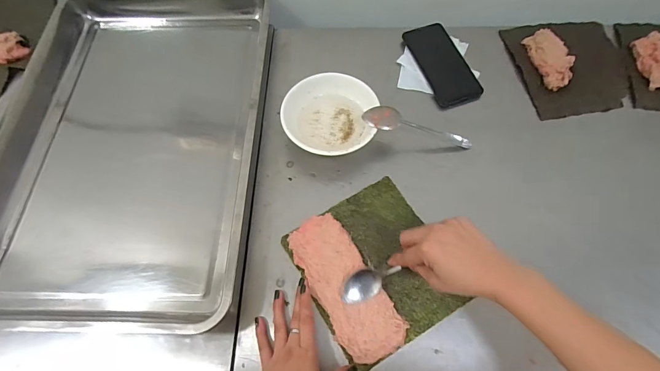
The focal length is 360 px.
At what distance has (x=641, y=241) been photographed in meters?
0.460

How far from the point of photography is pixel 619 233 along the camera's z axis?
0.462 m

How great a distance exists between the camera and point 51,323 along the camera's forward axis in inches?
17.96

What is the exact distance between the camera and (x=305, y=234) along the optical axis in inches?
19.21

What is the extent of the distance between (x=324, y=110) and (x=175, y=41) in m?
0.385

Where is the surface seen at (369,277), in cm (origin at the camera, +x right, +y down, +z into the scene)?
(4.7, 11.2, 43.2)

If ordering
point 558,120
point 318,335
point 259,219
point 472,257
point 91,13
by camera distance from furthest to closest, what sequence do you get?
point 91,13, point 558,120, point 259,219, point 318,335, point 472,257

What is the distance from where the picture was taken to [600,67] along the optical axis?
58.8 centimetres

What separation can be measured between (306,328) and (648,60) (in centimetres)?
68.1

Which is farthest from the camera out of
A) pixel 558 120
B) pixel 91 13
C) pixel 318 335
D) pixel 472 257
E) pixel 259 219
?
pixel 91 13

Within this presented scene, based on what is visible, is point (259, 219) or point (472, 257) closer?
point (472, 257)

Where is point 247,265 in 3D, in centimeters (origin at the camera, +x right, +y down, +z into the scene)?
(-11.1, 10.7, 48.0)

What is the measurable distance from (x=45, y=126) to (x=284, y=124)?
15.58 inches

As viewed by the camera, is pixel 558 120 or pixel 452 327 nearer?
pixel 452 327

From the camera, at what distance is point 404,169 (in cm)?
53.8

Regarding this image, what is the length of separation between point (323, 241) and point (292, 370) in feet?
0.525

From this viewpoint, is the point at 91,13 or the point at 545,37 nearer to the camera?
the point at 545,37

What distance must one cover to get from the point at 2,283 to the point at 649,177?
910mm

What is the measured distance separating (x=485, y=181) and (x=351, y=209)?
0.197m

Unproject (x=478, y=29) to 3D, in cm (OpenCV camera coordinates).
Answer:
(27.1, -28.5, 65.1)

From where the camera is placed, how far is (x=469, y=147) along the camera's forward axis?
0.544 metres

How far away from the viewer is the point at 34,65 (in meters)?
0.579

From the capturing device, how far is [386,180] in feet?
1.745
